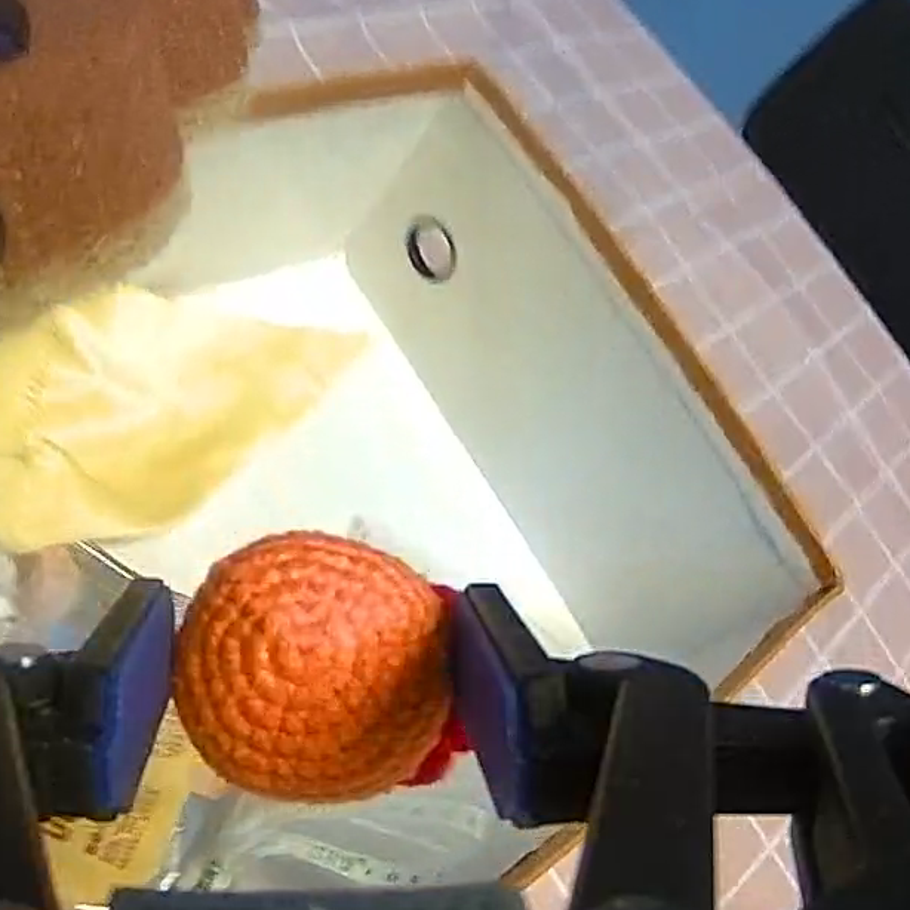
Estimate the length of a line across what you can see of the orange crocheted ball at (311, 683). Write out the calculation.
Actual span ≈ 3.4 cm
Endpoints: (311, 532), (311, 801)
Span in pixels = 801 - 532 = 269 px
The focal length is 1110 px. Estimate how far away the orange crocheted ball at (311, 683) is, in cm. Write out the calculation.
Depth = focal length * actual span / span in pixels = 1110 * 3.4 / 269 = 14.0 cm
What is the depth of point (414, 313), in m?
0.386
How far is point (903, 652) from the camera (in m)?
0.438
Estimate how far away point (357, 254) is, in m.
0.400
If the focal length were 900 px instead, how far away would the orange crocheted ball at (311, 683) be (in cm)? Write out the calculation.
Depth = focal length * actual span / span in pixels = 900 * 3.4 / 269 = 11.4 cm
